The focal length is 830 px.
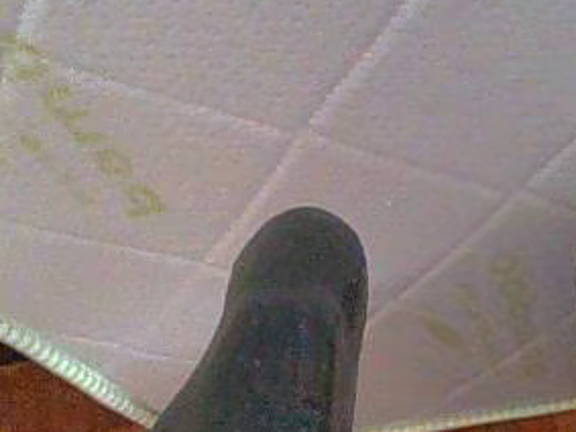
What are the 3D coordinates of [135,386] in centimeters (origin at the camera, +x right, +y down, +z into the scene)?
(-9.1, 10.3, 52.1)

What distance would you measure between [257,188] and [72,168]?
0.241 ft

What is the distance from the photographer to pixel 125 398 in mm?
538

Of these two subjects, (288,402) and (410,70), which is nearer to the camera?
(288,402)

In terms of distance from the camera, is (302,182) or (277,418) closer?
(277,418)

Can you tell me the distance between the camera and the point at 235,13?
27.6 centimetres

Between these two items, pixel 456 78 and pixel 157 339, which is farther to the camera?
pixel 157 339

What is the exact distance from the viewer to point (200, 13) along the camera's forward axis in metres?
0.276

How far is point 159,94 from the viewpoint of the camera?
1.011 feet

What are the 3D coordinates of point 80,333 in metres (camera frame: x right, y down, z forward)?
(-0.108, 0.062, 0.458)

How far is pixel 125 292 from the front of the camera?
0.424 m

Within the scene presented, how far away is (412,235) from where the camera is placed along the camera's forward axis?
0.386m

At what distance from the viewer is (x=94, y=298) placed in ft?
1.408

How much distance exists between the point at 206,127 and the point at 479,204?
0.420ft

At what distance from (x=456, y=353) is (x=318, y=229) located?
409mm

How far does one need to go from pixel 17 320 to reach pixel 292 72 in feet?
0.746

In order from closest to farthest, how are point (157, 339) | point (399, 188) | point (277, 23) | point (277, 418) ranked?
point (277, 418)
point (277, 23)
point (399, 188)
point (157, 339)

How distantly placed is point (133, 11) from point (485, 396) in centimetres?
39.5

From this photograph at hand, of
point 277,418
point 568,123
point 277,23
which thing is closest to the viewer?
point 277,418

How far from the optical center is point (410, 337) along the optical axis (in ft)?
1.564

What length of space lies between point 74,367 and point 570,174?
301mm

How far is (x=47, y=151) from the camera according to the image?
334 mm

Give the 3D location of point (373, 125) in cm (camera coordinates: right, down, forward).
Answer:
(3.4, -3.5, 32.2)
